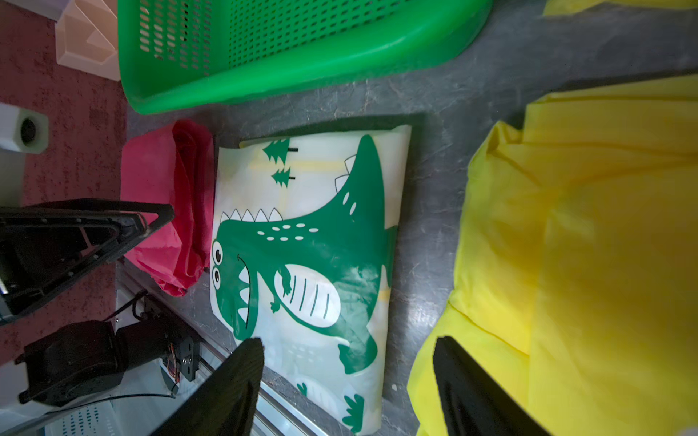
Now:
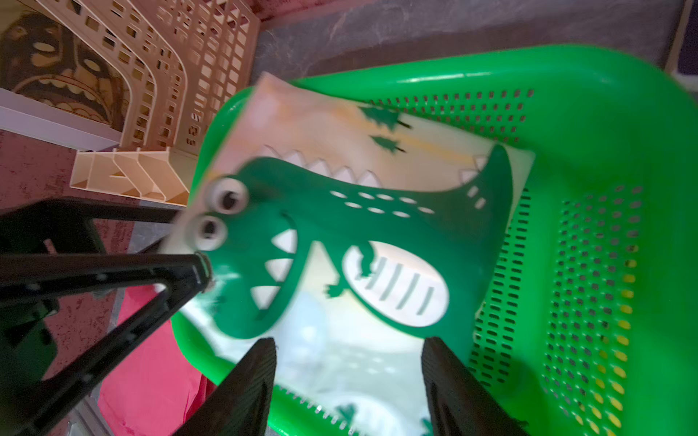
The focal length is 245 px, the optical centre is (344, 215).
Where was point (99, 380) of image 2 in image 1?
moved
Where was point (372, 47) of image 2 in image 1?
out of view
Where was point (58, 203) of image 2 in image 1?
moved
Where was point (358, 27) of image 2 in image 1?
out of view
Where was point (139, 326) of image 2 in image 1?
moved
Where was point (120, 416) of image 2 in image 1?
hidden
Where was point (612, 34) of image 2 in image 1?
out of view
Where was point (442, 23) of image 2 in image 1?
out of view
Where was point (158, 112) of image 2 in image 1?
out of view
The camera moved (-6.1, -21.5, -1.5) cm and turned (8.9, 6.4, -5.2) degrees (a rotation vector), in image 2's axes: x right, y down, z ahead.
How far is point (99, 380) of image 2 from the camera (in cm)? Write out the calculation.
Same point in image 1: it moved, so can't triangulate
Depth by eye ≈ 9.5 cm
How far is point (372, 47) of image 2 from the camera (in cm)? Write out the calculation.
Same point in image 1: out of view, so can't triangulate
Depth by eye ≈ 32.0 cm
